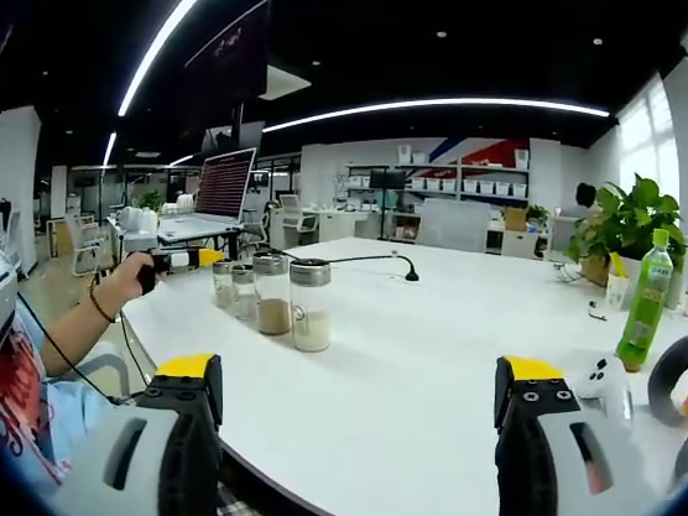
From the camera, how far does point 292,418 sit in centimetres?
22.1

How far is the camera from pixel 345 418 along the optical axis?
0.226m

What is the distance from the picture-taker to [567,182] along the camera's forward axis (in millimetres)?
3547

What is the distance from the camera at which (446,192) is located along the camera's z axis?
193.89 inches

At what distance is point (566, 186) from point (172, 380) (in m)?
5.773

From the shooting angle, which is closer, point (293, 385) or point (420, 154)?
point (293, 385)

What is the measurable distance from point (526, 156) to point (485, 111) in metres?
1.222

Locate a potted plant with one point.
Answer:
[623, 228]

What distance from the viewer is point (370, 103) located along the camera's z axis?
3.814 metres

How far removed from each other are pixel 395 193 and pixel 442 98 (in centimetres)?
184.6

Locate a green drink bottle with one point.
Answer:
(646, 297)

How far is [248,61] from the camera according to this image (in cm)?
55.3

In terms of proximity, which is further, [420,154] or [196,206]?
[420,154]

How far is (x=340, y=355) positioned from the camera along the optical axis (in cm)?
34.3

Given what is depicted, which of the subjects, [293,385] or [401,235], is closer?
[293,385]

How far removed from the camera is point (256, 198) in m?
2.862

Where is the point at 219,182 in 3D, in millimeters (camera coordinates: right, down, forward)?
(-444, -259, 822)

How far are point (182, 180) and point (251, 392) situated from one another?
20.548 ft

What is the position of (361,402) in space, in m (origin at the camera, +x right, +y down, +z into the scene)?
(0.017, 0.157, 0.251)
